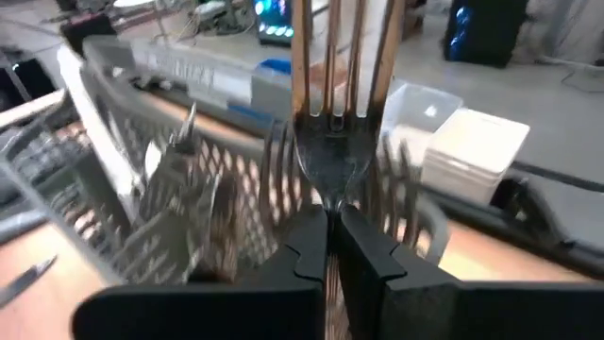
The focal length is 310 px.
> Give me the range from the camera to point (541,52). (in mm) Just the number.
2304
> Which of these two is further from the camera: point (25,230), point (243,24)?
point (243,24)
> In terms of depth, which comes first from the camera: point (283,112) or point (38,292)?
point (283,112)
> What is the Euclidean distance between point (541,52) and point (283,112)? (in mm) Just the number.
2962
